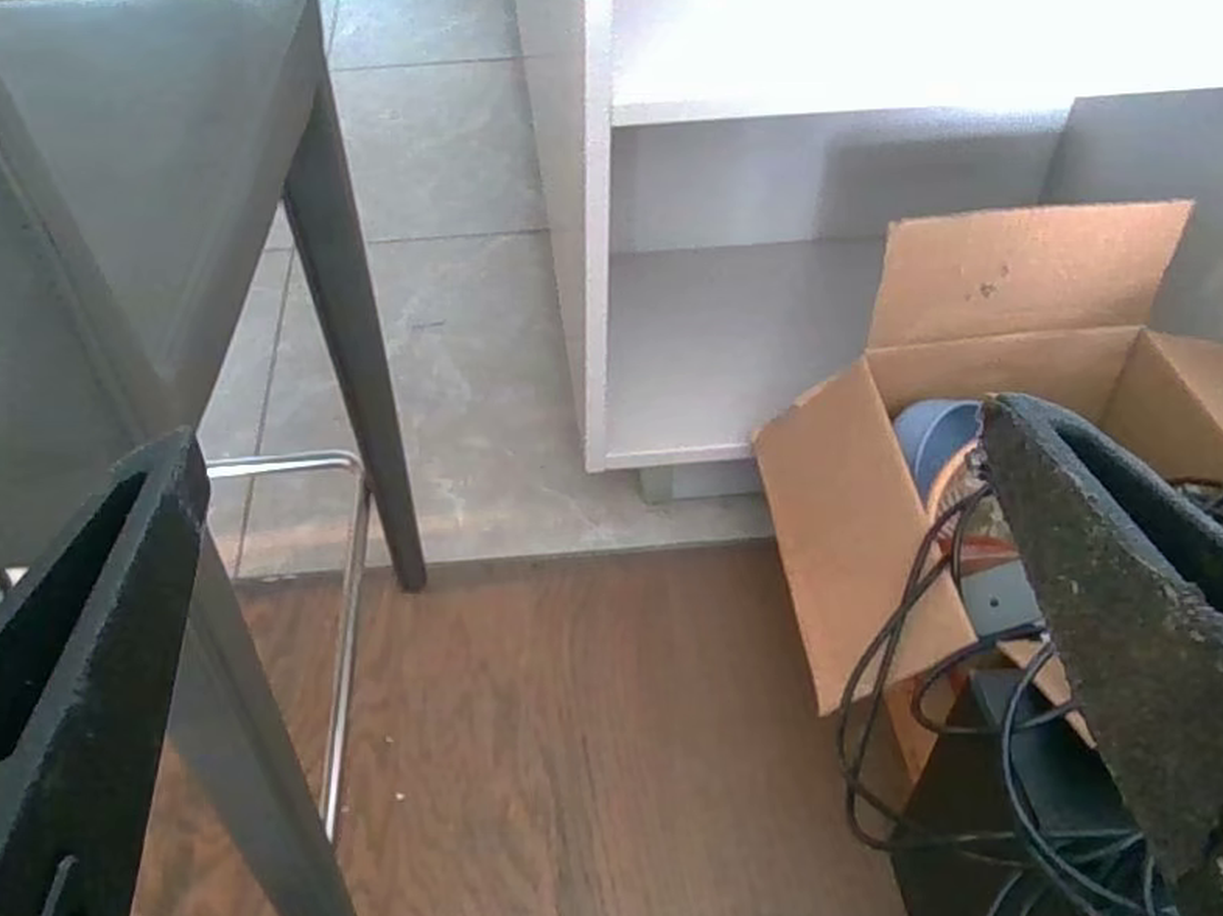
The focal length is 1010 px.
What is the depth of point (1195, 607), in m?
0.082
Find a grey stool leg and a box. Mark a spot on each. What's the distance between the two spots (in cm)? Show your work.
Grey stool leg: at (226, 727), depth ≈ 40.1 cm
Box: at (1015, 299), depth ≈ 80.7 cm
Gap across the image ≈ 56.5 cm
Depth gap = 80.7 - 40.1 = 40.6 cm
Total distance = √(gap across the image² + depth gap²) = √(56.5² + 40.6²) = 69.6 cm
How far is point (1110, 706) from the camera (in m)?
0.094
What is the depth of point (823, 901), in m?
0.767
